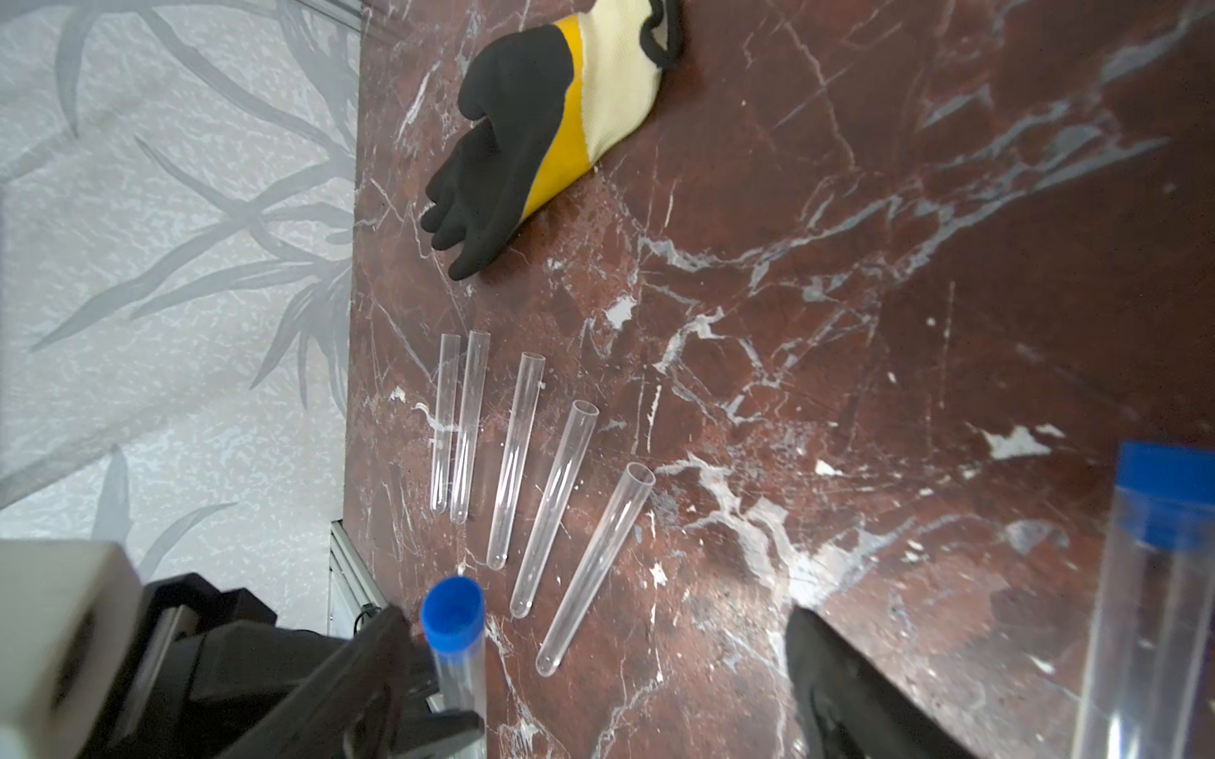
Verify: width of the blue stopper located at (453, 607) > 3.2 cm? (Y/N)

N.

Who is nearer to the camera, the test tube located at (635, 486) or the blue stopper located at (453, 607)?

Depth-wise, of the test tube located at (635, 486) and the blue stopper located at (453, 607), the nearer is the blue stopper.

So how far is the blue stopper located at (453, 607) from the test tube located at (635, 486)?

The real-world distance between the blue stopper located at (453, 607) and the test tube located at (635, 486) is approximately 12.3 cm.

